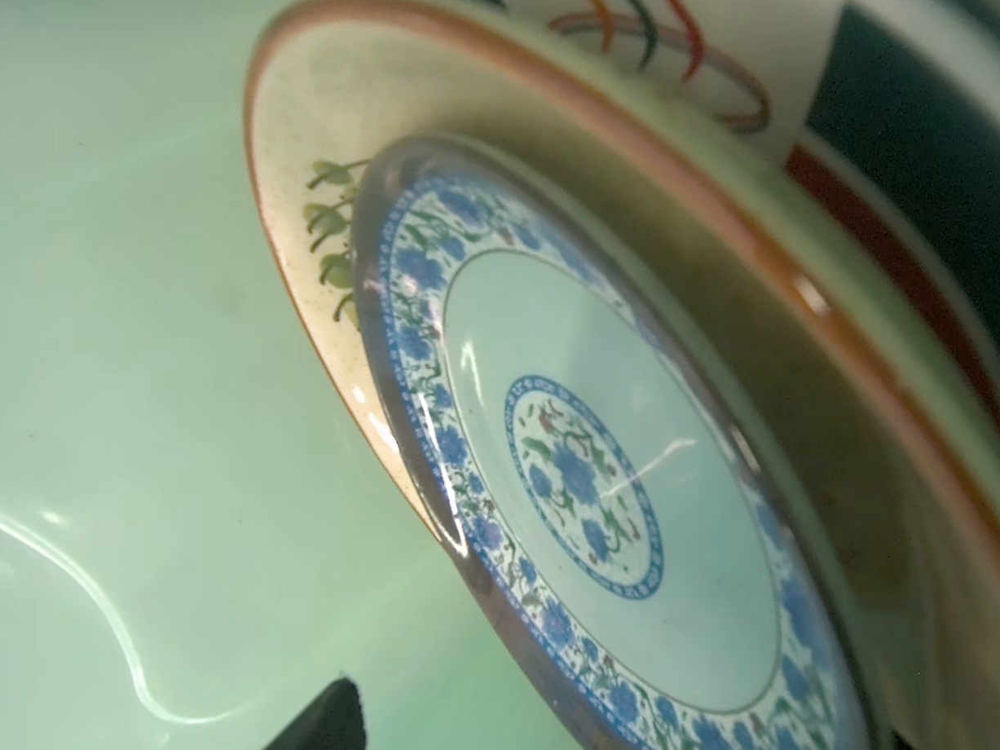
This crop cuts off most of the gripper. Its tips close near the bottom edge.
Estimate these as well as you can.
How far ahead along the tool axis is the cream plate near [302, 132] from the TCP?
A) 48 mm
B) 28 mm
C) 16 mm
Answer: A
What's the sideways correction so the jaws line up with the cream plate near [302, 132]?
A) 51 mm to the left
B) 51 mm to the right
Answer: A
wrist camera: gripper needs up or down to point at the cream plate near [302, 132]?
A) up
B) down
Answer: A
